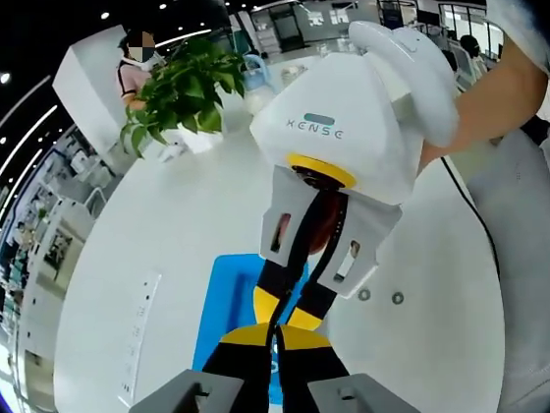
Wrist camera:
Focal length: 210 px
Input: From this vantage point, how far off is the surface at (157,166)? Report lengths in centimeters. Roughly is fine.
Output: It's 69cm away.
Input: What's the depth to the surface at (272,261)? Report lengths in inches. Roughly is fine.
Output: Roughly 6in from the viewpoint.
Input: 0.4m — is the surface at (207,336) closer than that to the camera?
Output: Yes
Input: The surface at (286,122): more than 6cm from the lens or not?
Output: Yes
